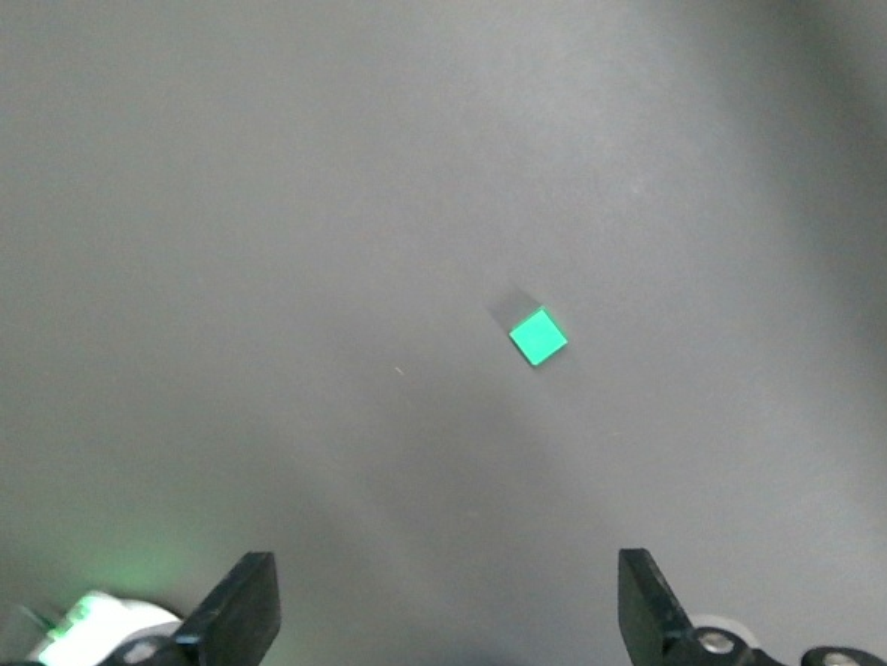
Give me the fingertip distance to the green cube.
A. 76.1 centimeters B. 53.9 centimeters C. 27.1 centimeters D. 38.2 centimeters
D
